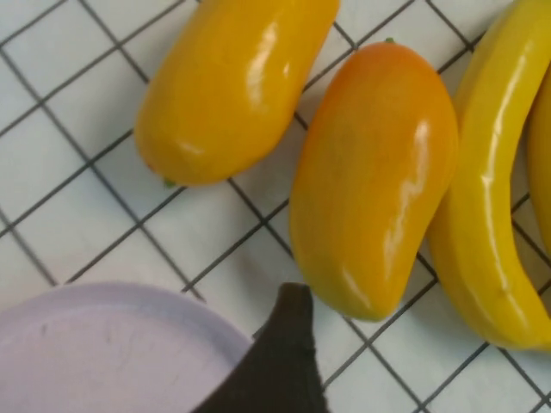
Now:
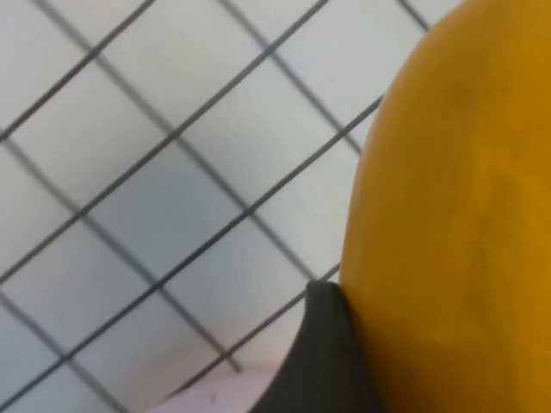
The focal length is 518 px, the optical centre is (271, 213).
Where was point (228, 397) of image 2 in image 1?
[79, 315]
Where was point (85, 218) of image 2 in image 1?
out of view
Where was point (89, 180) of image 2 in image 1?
out of view
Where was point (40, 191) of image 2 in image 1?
out of view
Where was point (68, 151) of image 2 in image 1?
out of view
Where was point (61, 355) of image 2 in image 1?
out of view
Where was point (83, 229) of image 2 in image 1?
out of view
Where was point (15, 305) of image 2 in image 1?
out of view
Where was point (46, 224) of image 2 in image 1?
out of view
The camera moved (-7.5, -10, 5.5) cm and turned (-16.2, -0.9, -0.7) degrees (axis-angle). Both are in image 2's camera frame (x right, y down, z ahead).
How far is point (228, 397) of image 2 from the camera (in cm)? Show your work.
Match in image 1: (79, 315)
Lens distortion: small
Without the rotation = (79, 315) rotated by (16.2, 0.9, 0.7) degrees = (91, 165)
Disparity in y = 165 - 397 = -232 px
Pixels from centre = 165 - 213 = -48 px
Depth = (focal length * move down - pixels from centre * move ahead) / disparity = (518 * (-10) - (-48) * 5.5) / (-232) = (-5180 - (-264)) / (-232) = -4916 / (-232) = 21.2 cm
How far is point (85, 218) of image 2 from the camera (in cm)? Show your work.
Match in image 1: out of view, so can't triangulate
Estimated depth ~ 20.6 cm
